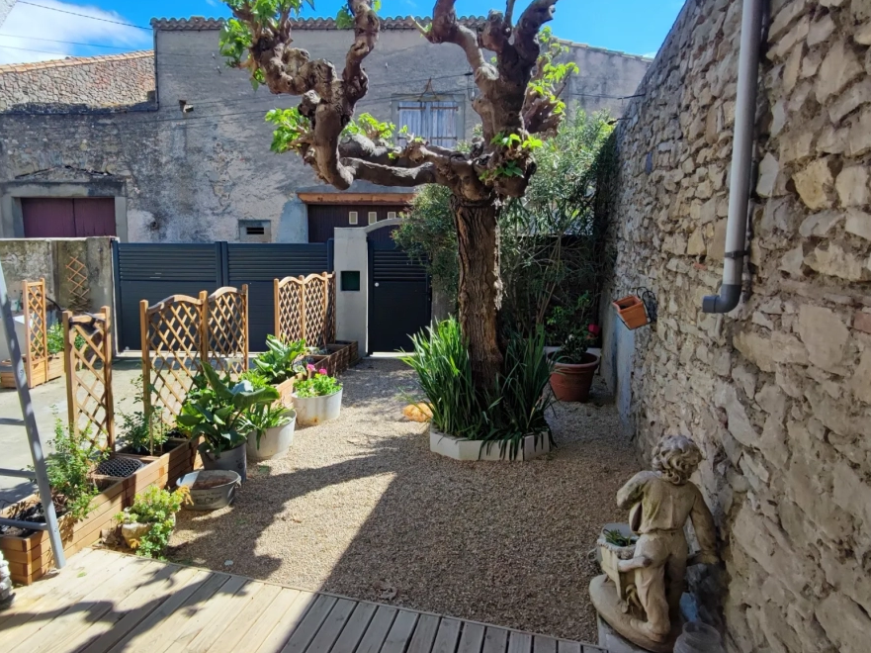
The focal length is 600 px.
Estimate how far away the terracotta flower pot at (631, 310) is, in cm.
377.7
